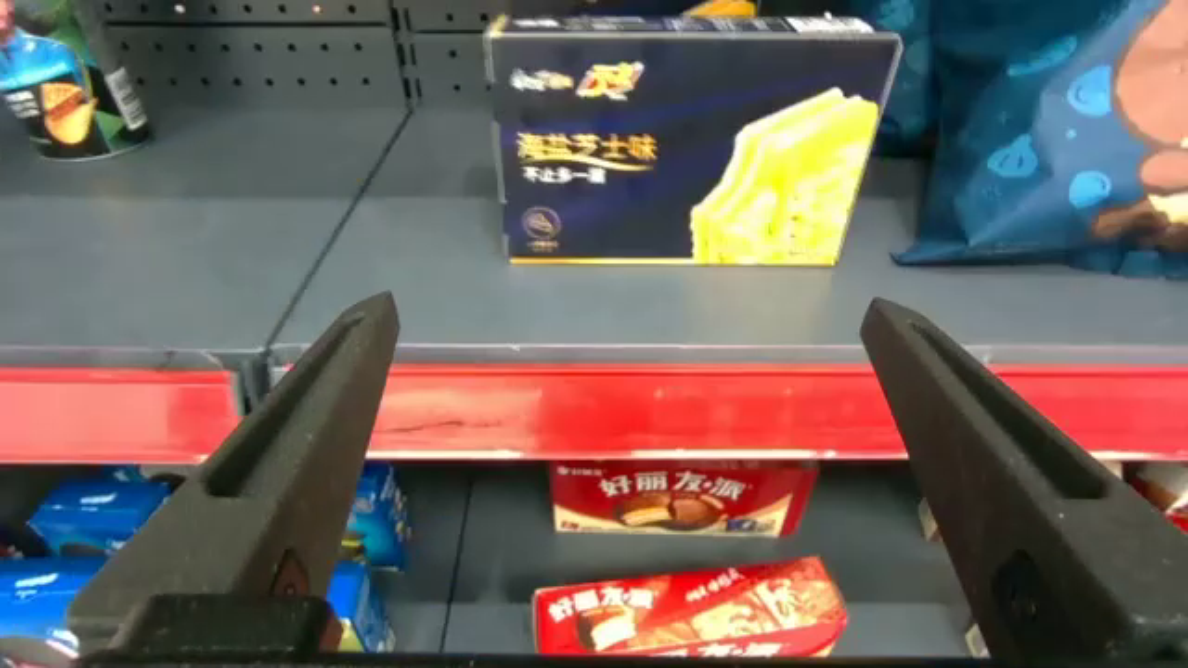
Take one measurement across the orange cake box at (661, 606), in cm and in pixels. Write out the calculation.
Actual size ≈ 25.0 cm
Edges: (533, 606), (843, 606)
Apparent size = 843 − 533 = 310 px
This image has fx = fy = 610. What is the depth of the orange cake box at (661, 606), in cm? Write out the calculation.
Depth = focal length × actual size ÷ apparent size = 610 × 25.0 ÷ 310 = 49.2 cm
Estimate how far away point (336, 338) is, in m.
0.104
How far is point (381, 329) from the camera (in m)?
0.113
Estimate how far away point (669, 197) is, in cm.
27.4
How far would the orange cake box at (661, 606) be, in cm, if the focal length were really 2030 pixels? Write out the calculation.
Depth = focal length × actual size ÷ apparent size = 2030 × 25.0 ÷ 310 = 163.7 cm
